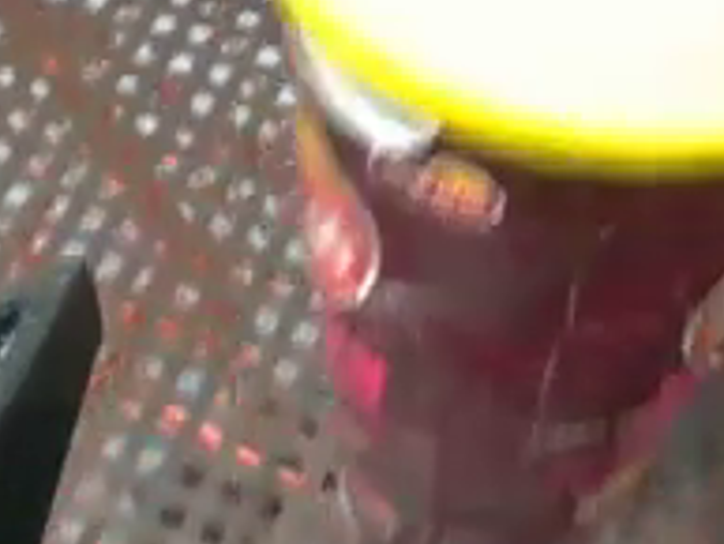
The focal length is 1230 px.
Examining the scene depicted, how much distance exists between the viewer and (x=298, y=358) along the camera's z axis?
0.329m

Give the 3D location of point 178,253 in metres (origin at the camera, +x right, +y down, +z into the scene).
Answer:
(-0.049, -0.005, 0.345)

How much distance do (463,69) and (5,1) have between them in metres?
0.290

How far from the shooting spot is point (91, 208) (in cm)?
35.2

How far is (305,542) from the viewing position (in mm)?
311

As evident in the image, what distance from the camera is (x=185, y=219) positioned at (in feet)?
1.147

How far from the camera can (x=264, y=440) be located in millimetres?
321

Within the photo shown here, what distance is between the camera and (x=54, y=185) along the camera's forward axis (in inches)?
13.94

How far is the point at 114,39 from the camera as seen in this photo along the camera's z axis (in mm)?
373

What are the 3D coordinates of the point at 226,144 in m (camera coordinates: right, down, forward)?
(-0.037, -0.035, 0.358)

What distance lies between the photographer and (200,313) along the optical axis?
33.8 cm

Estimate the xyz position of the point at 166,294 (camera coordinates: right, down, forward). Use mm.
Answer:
(-52, 7, 340)

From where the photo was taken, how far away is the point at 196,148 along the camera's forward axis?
0.358 meters
